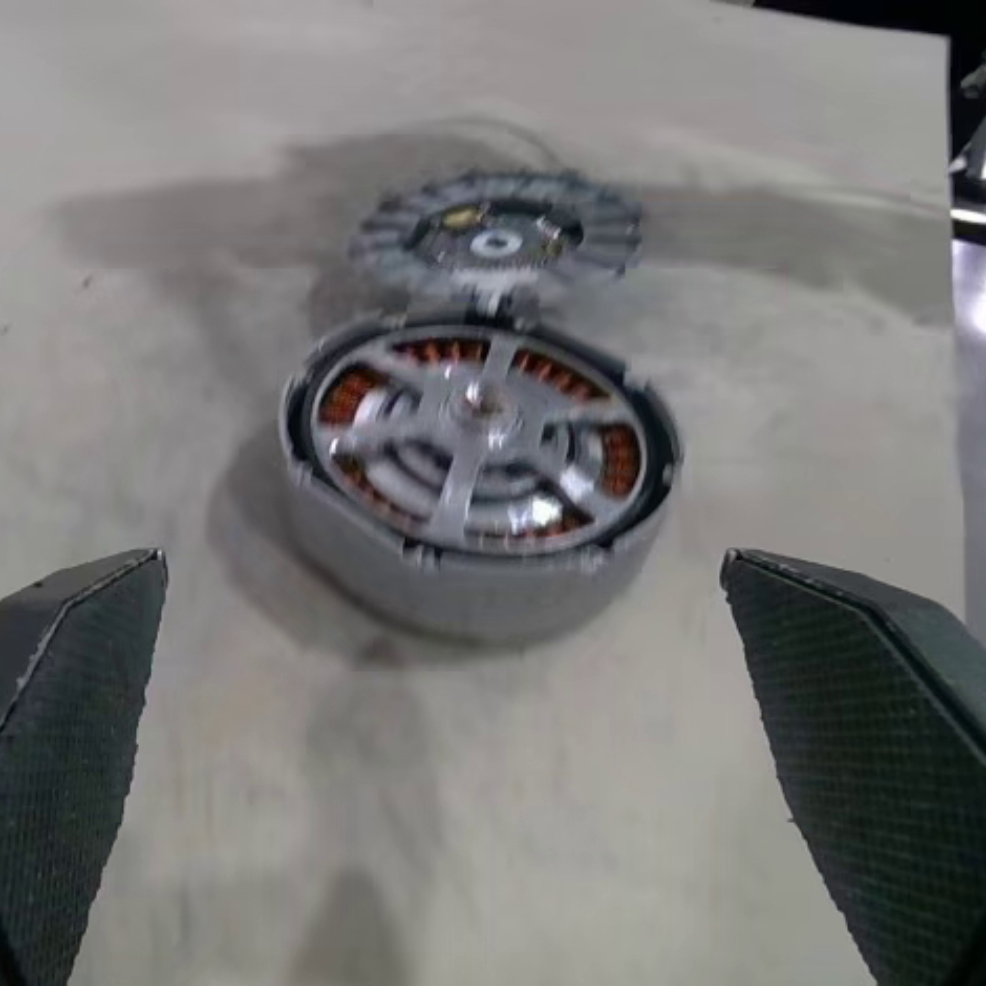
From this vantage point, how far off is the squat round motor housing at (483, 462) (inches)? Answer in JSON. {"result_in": 7.8}
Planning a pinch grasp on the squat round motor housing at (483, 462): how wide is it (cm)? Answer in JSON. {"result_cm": 9.0}
